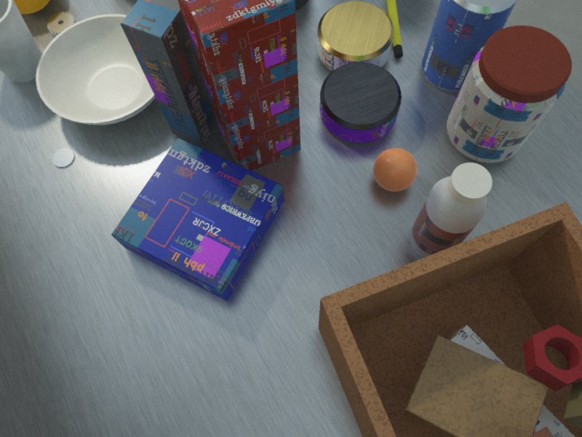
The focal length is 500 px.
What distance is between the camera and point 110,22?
572 millimetres

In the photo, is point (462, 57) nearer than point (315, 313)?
No

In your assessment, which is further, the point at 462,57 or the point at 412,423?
the point at 462,57

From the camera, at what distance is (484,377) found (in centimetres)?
38.1

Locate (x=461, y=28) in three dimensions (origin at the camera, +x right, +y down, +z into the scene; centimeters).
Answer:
(16.1, -17.9, 47.6)

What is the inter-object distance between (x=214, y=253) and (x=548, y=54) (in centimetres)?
33.9

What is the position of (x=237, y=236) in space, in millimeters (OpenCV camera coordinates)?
(-49, 16, 464)

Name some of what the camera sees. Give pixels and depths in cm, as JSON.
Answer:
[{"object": "coin", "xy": [63, 157], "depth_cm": 54.6}, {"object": "box", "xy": [201, 218], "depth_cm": 47.2}, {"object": "can", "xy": [354, 35], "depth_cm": 55.3}, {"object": "nut", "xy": [543, 365], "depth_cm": 35.9}]

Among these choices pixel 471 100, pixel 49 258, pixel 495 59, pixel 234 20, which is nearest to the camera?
pixel 234 20

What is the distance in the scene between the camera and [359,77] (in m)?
0.531

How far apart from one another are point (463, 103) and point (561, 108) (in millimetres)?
148

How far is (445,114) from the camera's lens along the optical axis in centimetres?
55.1

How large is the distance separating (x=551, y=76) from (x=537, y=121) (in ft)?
0.165

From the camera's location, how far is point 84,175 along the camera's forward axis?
0.540 m

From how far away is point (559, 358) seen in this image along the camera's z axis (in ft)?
1.471

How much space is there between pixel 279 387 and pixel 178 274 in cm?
14.2

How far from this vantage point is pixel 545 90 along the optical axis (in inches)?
16.44

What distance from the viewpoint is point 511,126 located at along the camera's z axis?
17.98 inches
